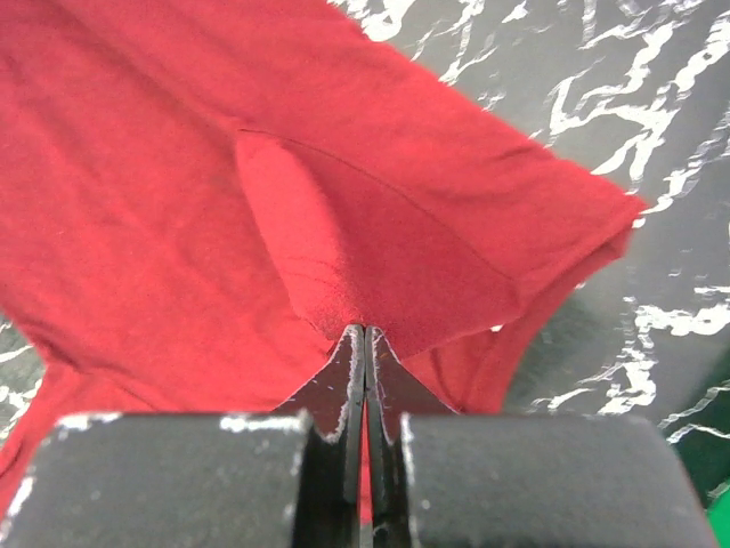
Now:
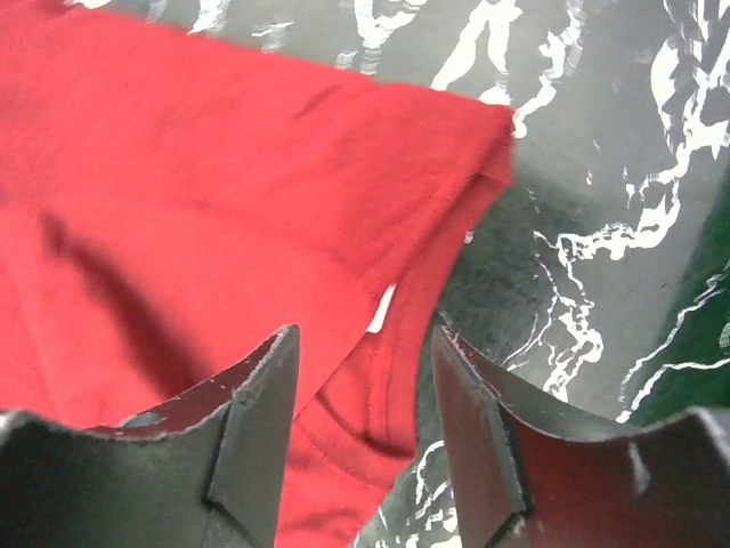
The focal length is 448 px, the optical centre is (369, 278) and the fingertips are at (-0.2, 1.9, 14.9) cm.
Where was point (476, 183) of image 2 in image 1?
[603, 246]
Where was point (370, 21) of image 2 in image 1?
[558, 115]
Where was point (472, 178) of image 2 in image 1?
[604, 243]
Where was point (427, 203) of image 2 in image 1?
[577, 245]
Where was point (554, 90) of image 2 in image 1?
[668, 204]
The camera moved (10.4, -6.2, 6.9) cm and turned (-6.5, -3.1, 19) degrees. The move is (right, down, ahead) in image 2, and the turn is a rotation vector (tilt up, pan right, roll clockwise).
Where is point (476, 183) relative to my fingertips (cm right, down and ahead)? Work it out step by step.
Same point in image 1: (603, 246)
Lens distortion: small
With the camera's turn undone = (603, 246) rotated by (6.5, 3.1, -19) degrees = (607, 110)
Disparity in x = 607 - 476 = 131 px
Pixels from centre = 607 - 369 = 238 px
Depth = (focal length * move right - pixels from centre * move ahead) / disparity = (448 * 10.4 - 238 * 6.9) / 131 = (4659.2 - 1642.2) / 131 = 3017 / 131 = 23.0 cm
Right of the camera = (x - centre x) * depth / focal length = (476 - 369) * 23.0 / 448 = 5.5 cm
Down from the camera = (y - centre y) * depth / focal length = (183 - 278) * 23.0 / 448 = -4.9 cm
Offset = (right, down, depth) - fingertips = (5.5, -4.9, 23.0) - (-0.2, 1.9, 14.9) = (5.7, -6.8, 8.1) cm
If I closed now, would that point be between the fingertips? no
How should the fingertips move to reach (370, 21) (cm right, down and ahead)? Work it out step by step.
Same point in image 1: (558, 115)
Lens distortion: small
With the camera's turn undone = (558, 115) rotated by (6.5, 3.1, -19) degrees = (521, -11)
Disparity in x = 521 - 370 = 151 px
Pixels from centre = 521 - 369 = 152 px
Depth = (focal length * move right - pixels from centre * move ahead) / disparity = (448 * 10.4 - 152 * 6.9) / 151 = (4659.2 - 1048.8) / 151 = 3610.4 / 151 = 23.9 cm
Right of the camera: about 0.0 cm
Down from the camera: about -13.9 cm
Offset = (right, down, depth) - fingertips = (0.0, -13.9, 23.9) - (-0.2, 1.9, 14.9) = (0.2, -15.8, 9.0) cm
If I closed now, would that point be between the fingertips? no
